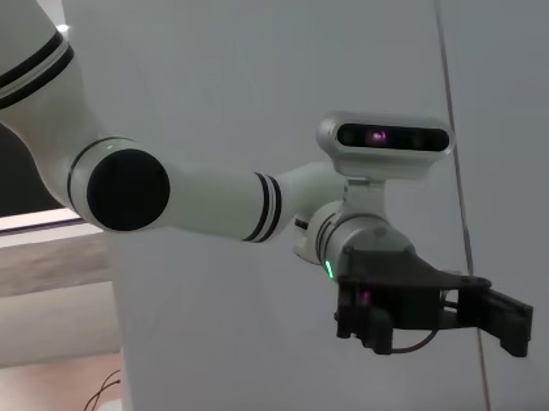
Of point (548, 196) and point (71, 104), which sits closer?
point (71, 104)

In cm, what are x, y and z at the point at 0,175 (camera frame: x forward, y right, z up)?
(447.5, -151.2, 17.0)

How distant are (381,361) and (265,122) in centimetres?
29.2

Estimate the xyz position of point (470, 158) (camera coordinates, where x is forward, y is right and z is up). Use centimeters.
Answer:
(83.0, 20.7, 5.0)

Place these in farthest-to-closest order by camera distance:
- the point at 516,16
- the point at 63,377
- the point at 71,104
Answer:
1. the point at 63,377
2. the point at 516,16
3. the point at 71,104

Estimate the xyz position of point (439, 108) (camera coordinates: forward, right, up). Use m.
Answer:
(0.824, 0.172, 0.102)

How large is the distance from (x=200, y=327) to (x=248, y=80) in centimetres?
28.0

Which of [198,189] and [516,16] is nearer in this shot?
[198,189]

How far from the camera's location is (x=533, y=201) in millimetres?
830

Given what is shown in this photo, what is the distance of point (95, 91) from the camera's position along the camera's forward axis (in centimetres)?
84.2

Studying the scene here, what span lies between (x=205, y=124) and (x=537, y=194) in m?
0.357

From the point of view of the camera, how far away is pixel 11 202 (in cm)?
449.7

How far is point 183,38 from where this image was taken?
32.75 inches

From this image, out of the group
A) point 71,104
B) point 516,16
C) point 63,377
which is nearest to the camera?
point 71,104

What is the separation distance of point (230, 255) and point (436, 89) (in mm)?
286

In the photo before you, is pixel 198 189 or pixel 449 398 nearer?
pixel 198 189

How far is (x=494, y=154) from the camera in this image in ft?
2.712

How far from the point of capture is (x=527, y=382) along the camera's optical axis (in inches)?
34.13

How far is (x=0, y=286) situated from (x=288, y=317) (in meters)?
4.063

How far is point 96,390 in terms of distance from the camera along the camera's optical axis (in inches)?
133.00

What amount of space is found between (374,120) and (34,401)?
10.309ft

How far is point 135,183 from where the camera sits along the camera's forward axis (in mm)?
532

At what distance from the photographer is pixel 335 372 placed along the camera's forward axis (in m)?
0.886
